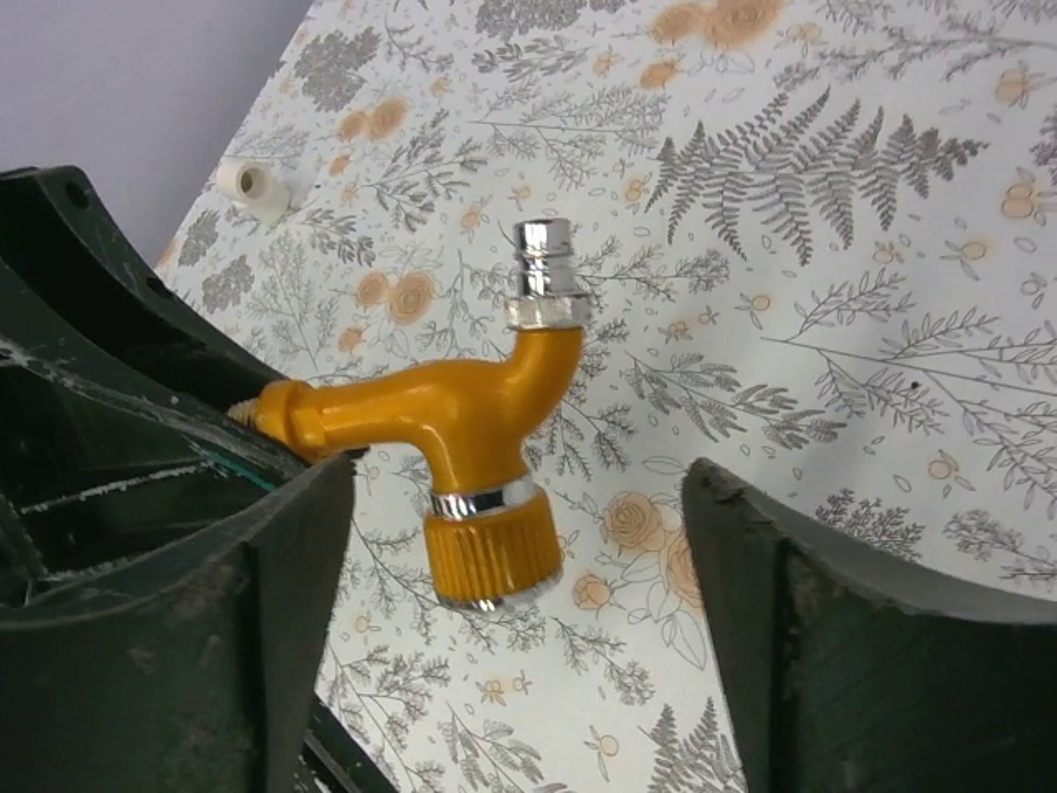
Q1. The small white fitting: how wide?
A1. 3.8 centimeters

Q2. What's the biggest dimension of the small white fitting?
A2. 6.1 centimeters

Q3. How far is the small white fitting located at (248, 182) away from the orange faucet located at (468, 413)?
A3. 43.7 centimeters

